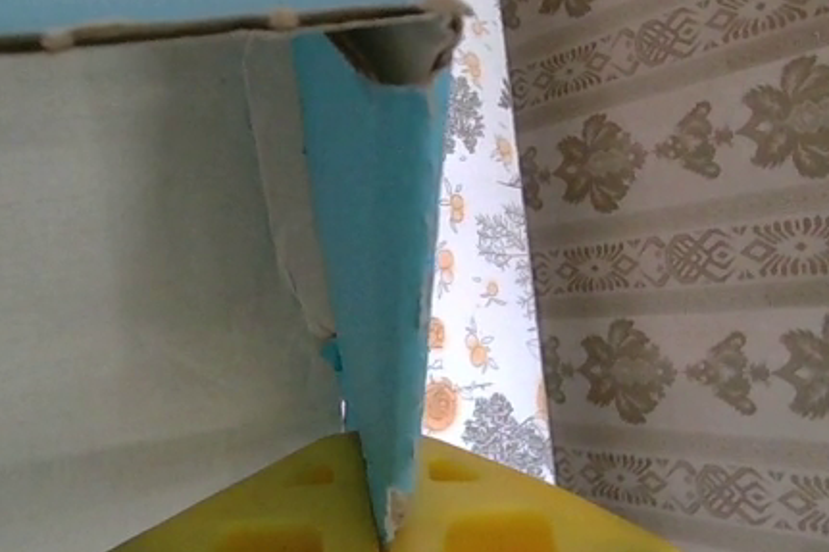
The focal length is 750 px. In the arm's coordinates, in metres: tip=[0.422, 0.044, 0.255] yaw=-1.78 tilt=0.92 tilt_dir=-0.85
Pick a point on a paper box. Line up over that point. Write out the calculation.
Paper box: pixel (68, 260)
Where the gripper would land: (212, 455)
Error right in the image ≈ -0.028 m
Error up in the image ≈ 0.031 m
Image right, in the arm's axes = (cos(yaw), sin(yaw)) = (cos(-1.78), sin(-1.78)) = (-0.208, -0.978)
Image up, in the arm's axes = (-sin(yaw), cos(yaw)) = (0.978, -0.208)
Move = error right × image right + error up × image up = -0.028 × (-0.208, -0.978) + 0.031 × (0.978, -0.208) = (0.036, 0.021) m
New position = tip + move = (0.422, 0.044) + (0.036, 0.021) = (0.458, 0.065) m
Distance to move = √(0.036² + 0.021²) = 0.042 m
Lined up before the move (within 0.02 m)? 0.042 ≥ 0.02, so no
